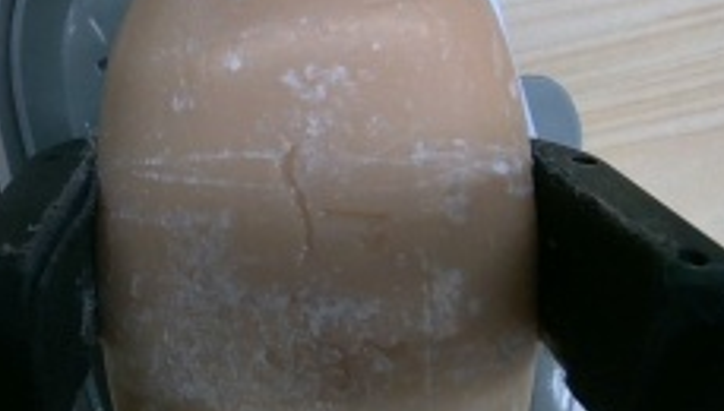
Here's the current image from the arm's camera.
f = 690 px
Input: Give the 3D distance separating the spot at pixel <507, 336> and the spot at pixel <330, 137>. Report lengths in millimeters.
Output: 33 mm
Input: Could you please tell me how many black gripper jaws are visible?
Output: Two
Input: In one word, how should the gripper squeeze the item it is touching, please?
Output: Gently
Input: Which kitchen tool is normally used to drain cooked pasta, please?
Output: A colander
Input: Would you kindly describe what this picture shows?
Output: A tan, rounded object with a thin crack and whitish marks sits between two black gripper jaws, with something grey behind it and a pale wood-grain surface to the right.
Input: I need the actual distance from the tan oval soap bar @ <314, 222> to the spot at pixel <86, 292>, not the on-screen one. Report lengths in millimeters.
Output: 29 mm
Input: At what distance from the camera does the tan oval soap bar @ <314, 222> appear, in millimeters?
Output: 80 mm
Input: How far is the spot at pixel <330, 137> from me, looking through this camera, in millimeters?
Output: 80 mm
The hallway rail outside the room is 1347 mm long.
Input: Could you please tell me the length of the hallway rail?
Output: 1347 mm
